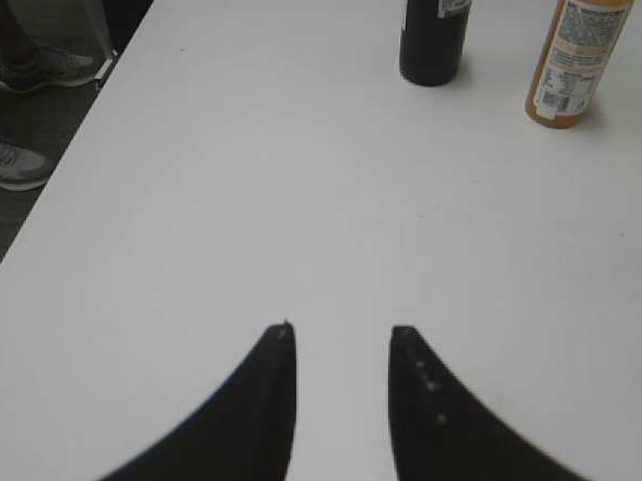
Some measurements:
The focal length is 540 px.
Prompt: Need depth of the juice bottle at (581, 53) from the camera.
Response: About 411 mm

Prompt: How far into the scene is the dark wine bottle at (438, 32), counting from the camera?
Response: About 469 mm

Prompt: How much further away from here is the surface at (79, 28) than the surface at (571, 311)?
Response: About 1406 mm

